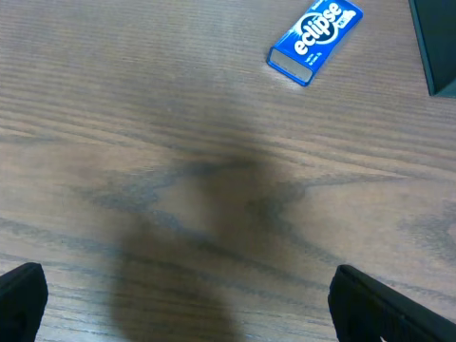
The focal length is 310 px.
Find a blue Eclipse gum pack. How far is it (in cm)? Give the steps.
Location: (298, 55)
Edge pixels: (297, 23), (332, 51)
Span in pixels = sqrt((332 - 297)^2 + (51 - 23)^2) = 45 px
Physical span: about 3.4 cm
Depth = focal length * physical span / span in pixels = 310 * 3.4 / 45 = 23.4 cm
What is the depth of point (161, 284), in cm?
18.8
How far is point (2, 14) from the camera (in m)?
0.27
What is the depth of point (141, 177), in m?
0.21
